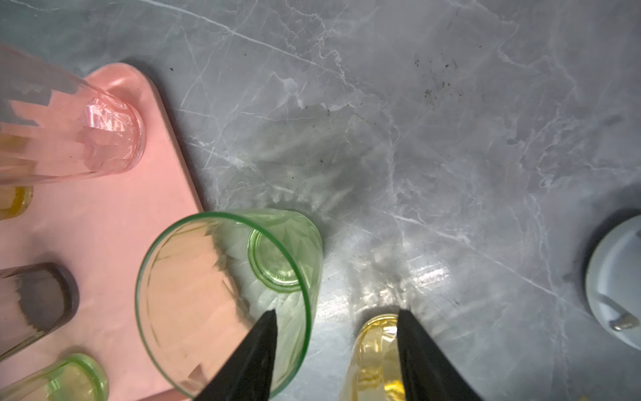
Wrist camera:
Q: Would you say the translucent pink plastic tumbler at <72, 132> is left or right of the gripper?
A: It's left for the translucent pink plastic tumbler at <72, 132>.
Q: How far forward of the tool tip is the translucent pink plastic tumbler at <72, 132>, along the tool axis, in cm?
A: Looks like 8.5 cm.
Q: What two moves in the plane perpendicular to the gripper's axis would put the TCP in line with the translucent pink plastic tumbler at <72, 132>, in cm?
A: Aligning the claw with the translucent pink plastic tumbler at <72, 132> in gripper coordinates takes 17.1 cm to the left and 5.6 cm up.
